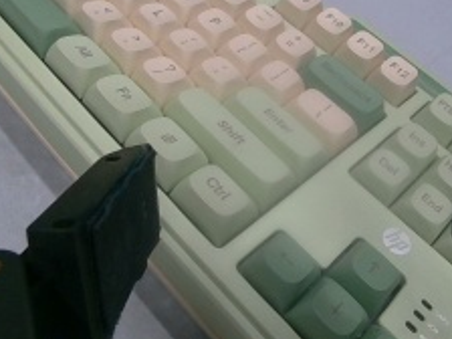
Q1. Putting the Ctrl key at [214, 190] into the spot the arrow keys at [333, 305] currently occupies means moving it which way in the image, right or left?
A1. Right.

Q2. If a flashlight at the Ctrl key at [214, 190] were aimed straight at the arrow keys at [333, 305], which way across the photo would its beam point, left or right?
A2. Right.

